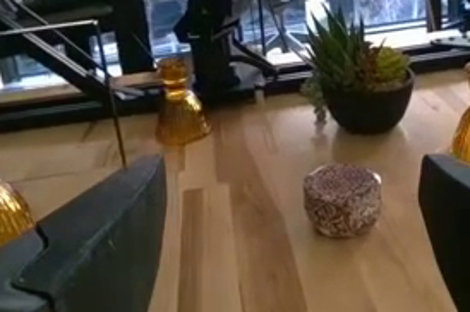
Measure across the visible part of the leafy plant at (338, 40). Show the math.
True span ≈ 9.1 cm
Edges: (325, 13), (361, 89)
Span in the image = √((361 − 325)² + (89 − 13)²) = 84 px
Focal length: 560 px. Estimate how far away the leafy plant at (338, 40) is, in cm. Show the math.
Depth = focal length × true span / span in the image = 560 × 9.1 / 84 = 60.7 cm
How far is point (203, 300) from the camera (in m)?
0.391
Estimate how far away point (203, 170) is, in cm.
57.5
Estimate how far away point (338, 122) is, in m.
0.626
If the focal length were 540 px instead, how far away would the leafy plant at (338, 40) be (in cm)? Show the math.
Depth = focal length × true span / span in the image = 540 × 9.1 / 84 = 58.5 cm
